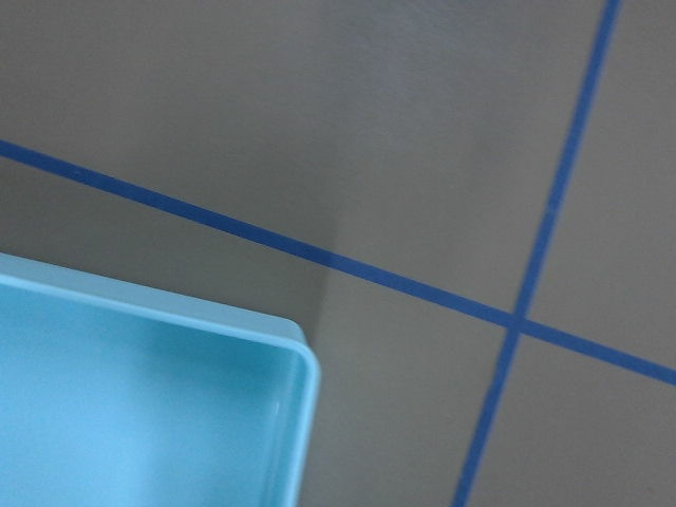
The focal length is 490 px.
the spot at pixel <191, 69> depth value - 32.5 centimeters
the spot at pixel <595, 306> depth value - 34.0 centimeters
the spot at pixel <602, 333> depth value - 34.1 centimeters
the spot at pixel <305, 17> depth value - 32.8 centimeters
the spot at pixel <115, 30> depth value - 32.2 centimeters
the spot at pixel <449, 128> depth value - 33.3 centimeters
